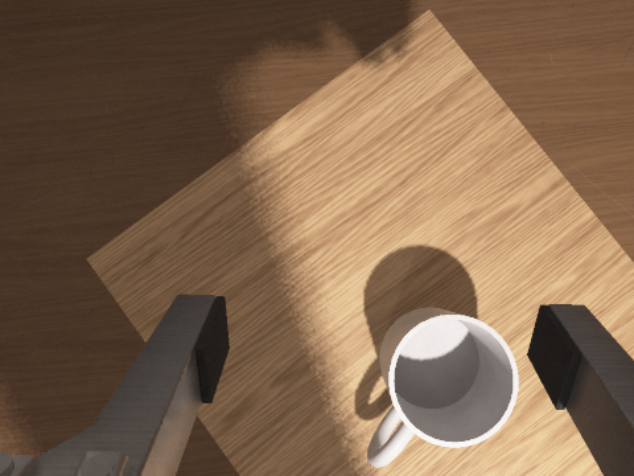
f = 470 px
the mug located at x=443, y=382 to the spot at pixel x=525, y=295 dist (centimeters) = 8.9
the spot at pixel x=540, y=117 distance to camera (centimeters) = 35.6
camera-to-spot at pixel x=181, y=288 distance (centimeters) = 36.1
